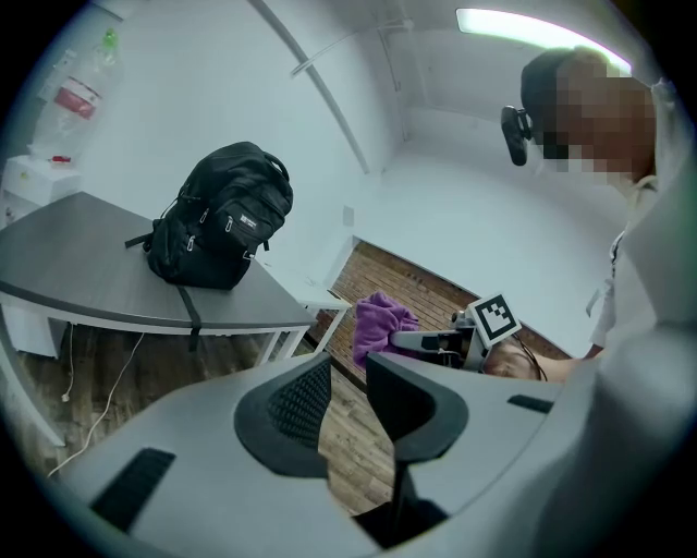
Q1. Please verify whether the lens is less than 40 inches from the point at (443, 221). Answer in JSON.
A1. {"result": false}

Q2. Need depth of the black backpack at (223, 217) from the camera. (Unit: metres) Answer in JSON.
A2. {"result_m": 0.377}

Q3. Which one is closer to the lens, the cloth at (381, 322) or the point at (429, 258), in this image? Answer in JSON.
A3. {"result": "cloth at (381, 322)"}

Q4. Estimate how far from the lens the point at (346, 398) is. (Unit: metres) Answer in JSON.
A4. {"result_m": 1.366}

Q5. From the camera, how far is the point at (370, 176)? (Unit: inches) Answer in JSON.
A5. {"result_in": 69.3}

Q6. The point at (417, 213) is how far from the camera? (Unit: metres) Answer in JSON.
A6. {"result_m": 1.593}

